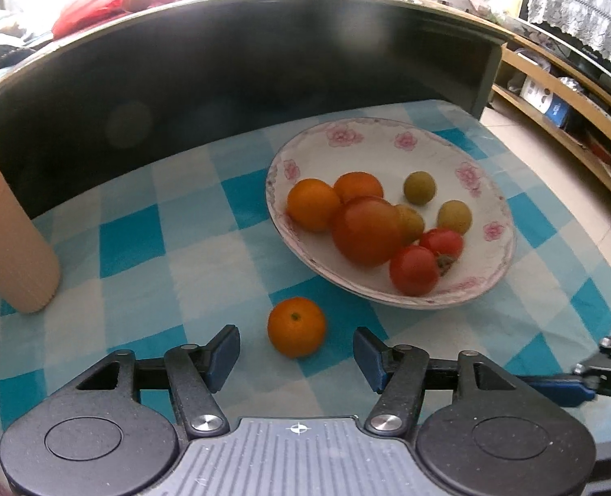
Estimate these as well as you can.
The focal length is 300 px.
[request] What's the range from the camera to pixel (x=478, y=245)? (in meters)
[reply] About 0.20 m from the camera.
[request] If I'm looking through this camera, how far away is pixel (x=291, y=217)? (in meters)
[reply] The depth is 0.19 m.
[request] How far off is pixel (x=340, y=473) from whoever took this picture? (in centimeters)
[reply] I'd say 5 cm.
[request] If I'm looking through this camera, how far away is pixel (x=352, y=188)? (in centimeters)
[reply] It's about 19 cm away.
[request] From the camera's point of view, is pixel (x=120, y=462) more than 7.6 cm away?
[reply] No.
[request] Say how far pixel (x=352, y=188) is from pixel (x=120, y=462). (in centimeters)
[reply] About 19 cm.
